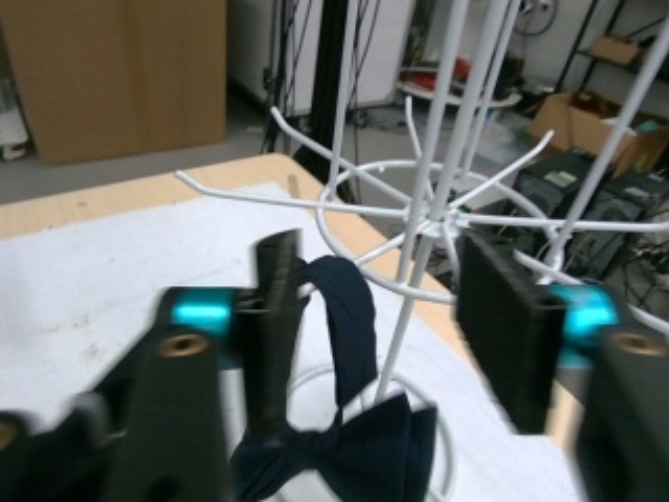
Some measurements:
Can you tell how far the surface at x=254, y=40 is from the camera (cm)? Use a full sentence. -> The z-distance from the camera to the surface at x=254, y=40 is 217 cm.
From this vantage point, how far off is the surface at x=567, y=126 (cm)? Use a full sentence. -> The surface at x=567, y=126 is at a depth of 233 cm.
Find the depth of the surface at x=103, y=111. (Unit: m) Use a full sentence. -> In this image, the depth of the surface at x=103, y=111 is roughly 1.75 m.
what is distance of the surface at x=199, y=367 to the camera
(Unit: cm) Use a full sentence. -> Relative to the camera, the surface at x=199, y=367 sits at a depth of 6 cm.
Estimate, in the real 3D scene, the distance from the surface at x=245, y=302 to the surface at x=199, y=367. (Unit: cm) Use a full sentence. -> The straight-line distance between the surface at x=245, y=302 and the surface at x=199, y=367 is 2 cm.
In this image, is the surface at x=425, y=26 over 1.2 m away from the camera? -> yes
